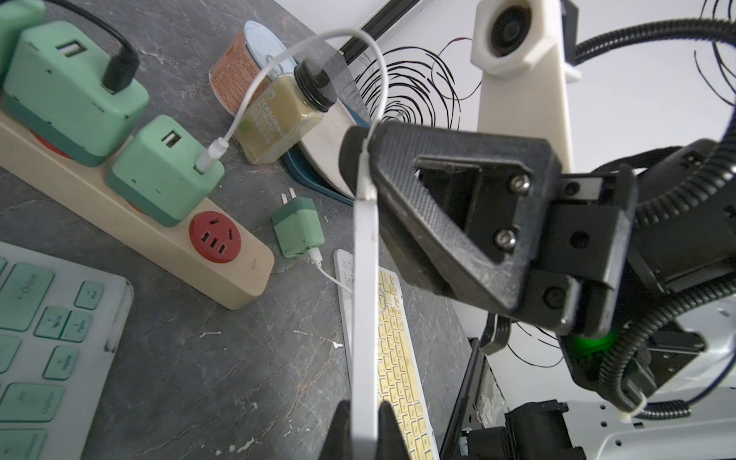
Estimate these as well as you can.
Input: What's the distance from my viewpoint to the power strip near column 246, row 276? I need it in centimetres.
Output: 21.5 cm, roughly.
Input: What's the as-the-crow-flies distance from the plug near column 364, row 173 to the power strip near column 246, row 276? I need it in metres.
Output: Close to 0.159 m.
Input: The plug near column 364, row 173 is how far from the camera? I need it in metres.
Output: 0.091 m from the camera.
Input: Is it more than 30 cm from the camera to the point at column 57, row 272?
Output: No.
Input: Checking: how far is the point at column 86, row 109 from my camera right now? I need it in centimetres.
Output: Somewhere near 13.5 cm.
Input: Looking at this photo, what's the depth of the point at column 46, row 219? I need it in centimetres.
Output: Approximately 16.1 cm.
